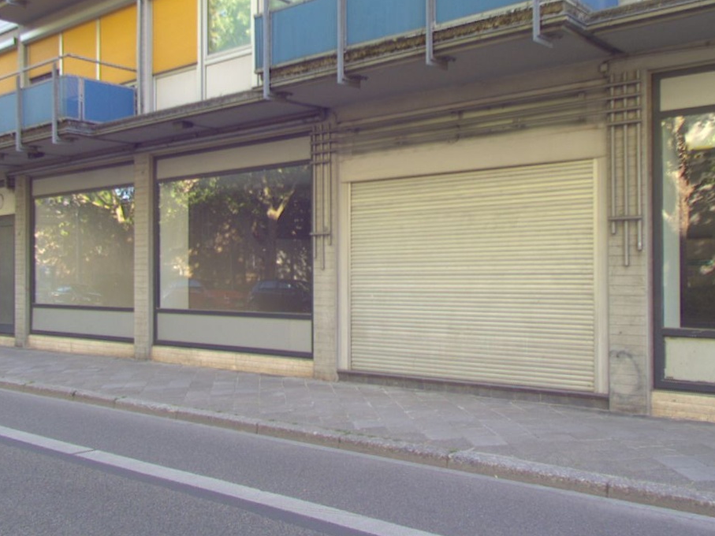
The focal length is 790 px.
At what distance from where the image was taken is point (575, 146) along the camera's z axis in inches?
337

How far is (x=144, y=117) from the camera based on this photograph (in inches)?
510

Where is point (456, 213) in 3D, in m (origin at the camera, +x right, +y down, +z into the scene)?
(1.17, -0.64, 9.47)

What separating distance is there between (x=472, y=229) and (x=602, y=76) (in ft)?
7.01

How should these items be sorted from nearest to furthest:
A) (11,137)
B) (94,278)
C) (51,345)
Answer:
(11,137) < (51,345) < (94,278)

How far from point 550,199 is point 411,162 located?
73.2 inches

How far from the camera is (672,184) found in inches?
329

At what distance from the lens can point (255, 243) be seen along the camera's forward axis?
2046 cm

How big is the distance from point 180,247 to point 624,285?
25.4ft

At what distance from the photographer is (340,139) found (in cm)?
1025

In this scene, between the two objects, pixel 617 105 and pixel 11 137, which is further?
pixel 11 137

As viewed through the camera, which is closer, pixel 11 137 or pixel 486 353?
pixel 486 353

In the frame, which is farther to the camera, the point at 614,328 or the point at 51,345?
the point at 51,345

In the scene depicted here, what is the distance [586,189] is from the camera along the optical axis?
8.51m

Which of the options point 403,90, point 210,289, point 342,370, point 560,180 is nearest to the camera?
point 560,180

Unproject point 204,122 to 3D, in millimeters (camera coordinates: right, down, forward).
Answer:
(-2212, -2038, 11202)

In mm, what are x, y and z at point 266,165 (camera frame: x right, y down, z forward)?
(-1326, -1440, 11320)

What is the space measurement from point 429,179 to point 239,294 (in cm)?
1118

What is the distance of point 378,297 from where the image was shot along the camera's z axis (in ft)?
33.2

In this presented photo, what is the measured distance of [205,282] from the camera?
19.1 meters

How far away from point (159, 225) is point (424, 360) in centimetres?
551

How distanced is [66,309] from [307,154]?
631cm

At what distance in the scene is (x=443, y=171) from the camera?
952cm
